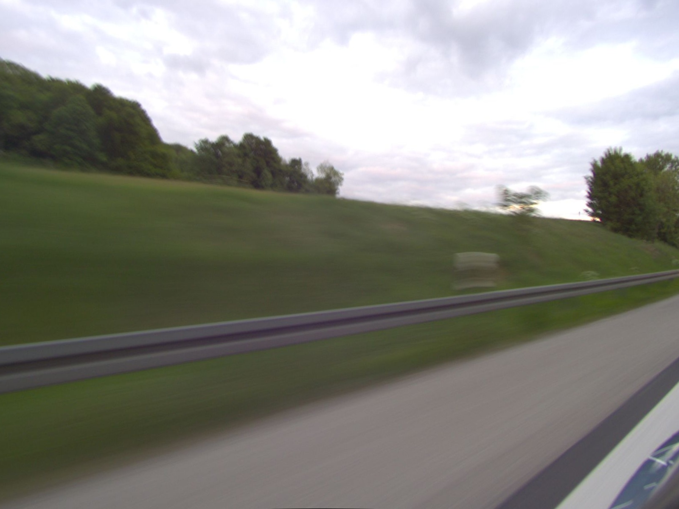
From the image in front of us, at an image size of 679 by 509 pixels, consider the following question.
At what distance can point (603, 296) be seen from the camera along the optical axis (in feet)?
38.2

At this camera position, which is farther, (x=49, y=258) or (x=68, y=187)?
(x=68, y=187)

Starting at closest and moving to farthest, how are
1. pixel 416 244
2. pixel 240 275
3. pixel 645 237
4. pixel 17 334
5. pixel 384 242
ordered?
pixel 17 334 → pixel 240 275 → pixel 384 242 → pixel 416 244 → pixel 645 237

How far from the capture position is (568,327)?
8.29 m

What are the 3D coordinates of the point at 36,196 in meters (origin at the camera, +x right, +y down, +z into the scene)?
(-5.37, -0.98, 7.24)

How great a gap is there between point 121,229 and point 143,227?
1.29 feet

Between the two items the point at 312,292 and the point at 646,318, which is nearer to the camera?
the point at 312,292

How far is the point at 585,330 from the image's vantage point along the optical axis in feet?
26.6

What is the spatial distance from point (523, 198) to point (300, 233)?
12591 millimetres

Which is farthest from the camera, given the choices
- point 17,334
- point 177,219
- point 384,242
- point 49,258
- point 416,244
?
point 416,244

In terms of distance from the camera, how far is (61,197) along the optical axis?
7455 mm

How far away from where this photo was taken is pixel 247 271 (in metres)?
8.14

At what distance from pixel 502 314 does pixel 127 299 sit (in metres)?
6.61

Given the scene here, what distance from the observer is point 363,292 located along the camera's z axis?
912 centimetres

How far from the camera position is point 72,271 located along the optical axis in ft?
19.8

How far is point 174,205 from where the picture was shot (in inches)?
357

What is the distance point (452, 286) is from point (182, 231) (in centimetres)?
713

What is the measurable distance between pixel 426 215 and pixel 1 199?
47.3ft

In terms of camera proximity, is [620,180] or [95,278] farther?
[620,180]

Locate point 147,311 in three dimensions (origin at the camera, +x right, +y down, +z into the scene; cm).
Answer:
(-292, 85, 631)

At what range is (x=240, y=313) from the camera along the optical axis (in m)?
6.69

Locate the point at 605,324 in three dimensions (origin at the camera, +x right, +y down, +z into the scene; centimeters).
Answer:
(538, 136, 877)

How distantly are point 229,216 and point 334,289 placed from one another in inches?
122
